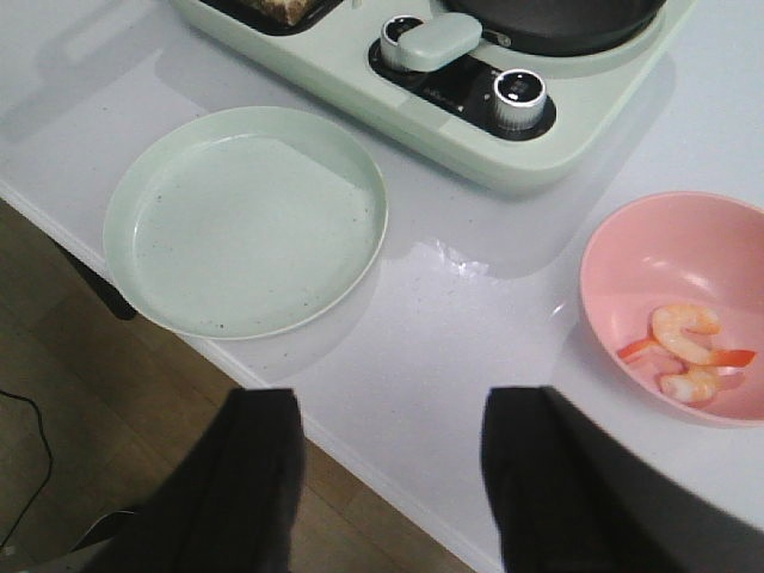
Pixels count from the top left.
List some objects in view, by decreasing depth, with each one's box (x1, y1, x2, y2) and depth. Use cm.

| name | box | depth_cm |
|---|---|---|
| light green plate | [104, 107, 387, 339] | 40.3 |
| pink bowl | [580, 192, 764, 425] | 35.2 |
| shrimp | [651, 304, 756, 368] | 34.4 |
| shrimp | [659, 365, 720, 403] | 32.3 |

